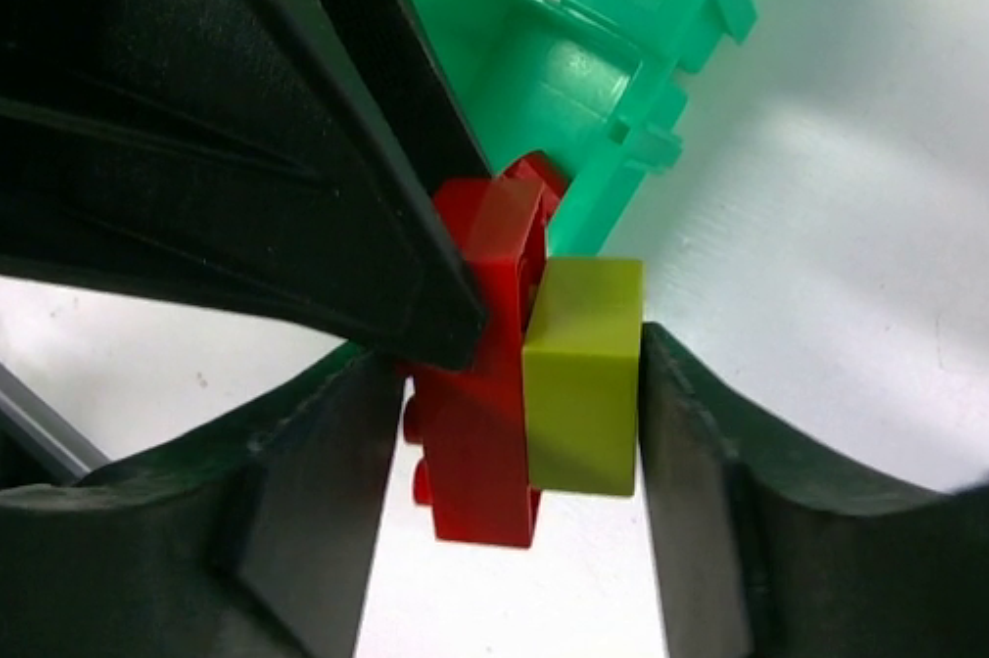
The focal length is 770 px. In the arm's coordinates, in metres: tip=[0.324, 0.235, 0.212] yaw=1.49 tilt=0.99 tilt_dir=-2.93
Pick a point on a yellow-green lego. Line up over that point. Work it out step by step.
Yellow-green lego: pixel (582, 341)
Going straight down, the gripper lands at: (516, 335)
Offset right in the image: about 0.019 m
Offset up in the image: about 0.001 m
Image right, in the arm's axes = (cos(yaw), sin(yaw)) = (cos(1.49), sin(1.49)) = (0.081, 0.997)
Image up, in the arm's axes = (-sin(yaw), cos(yaw)) = (-0.997, 0.081)
Move = offset right * image right + offset up * image up = 0.019 * (0.081, 0.997) + 0.001 * (-0.997, 0.081) = (0.001, 0.019) m
Target = tip + move = (0.324, 0.235) + (0.001, 0.019) = (0.325, 0.254) m
Distance to move = sqrt(0.001^2 + 0.019^2) = 0.019 m
Lined up before moving (within 0.02 m)? 0.019 < 0.02, so yes
